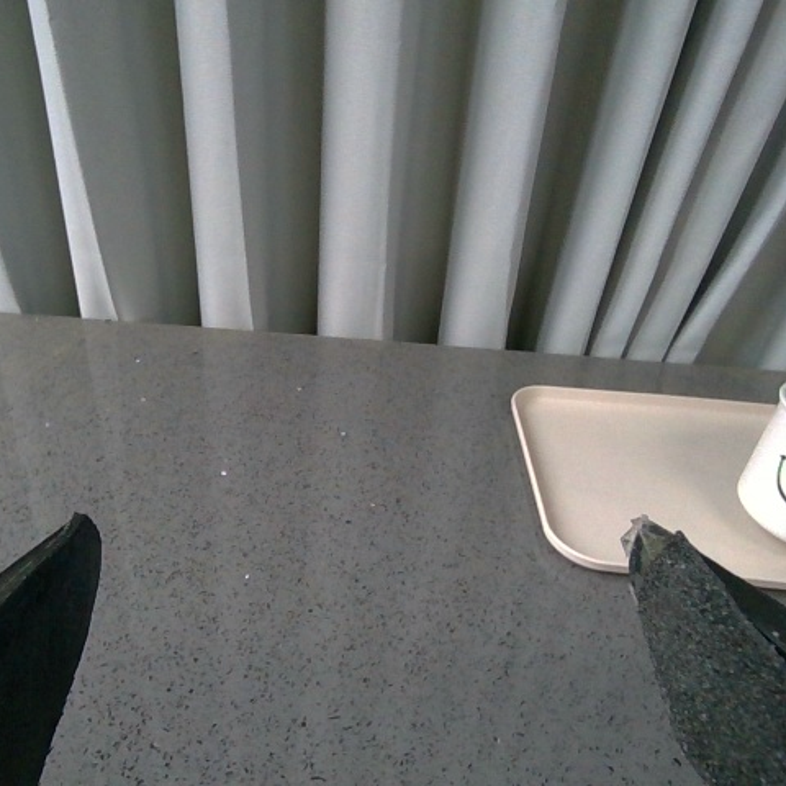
(1) Project the fingertip-to-mug vector onto the approach axis: how long is it? Measure in inches.
Solution: 10.2 inches.
(2) Operator question: is the mug to the gripper's left in this view?
Solution: Nope.
